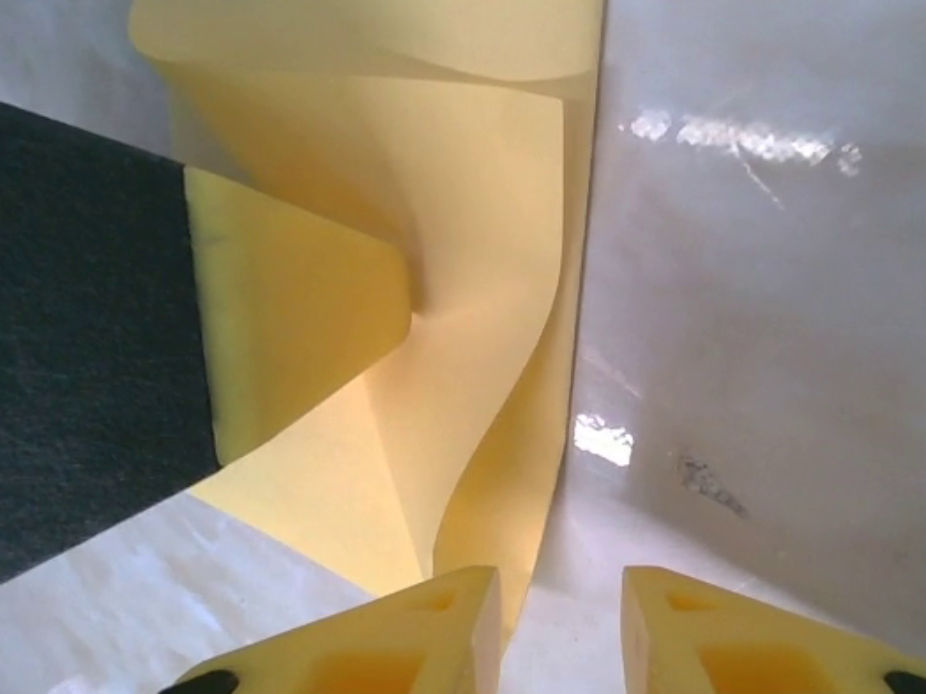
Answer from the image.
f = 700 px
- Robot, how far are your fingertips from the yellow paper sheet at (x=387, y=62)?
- 8.5 cm
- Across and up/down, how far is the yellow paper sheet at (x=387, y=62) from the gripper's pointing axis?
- 2.7 cm to the left, 6.4 cm up
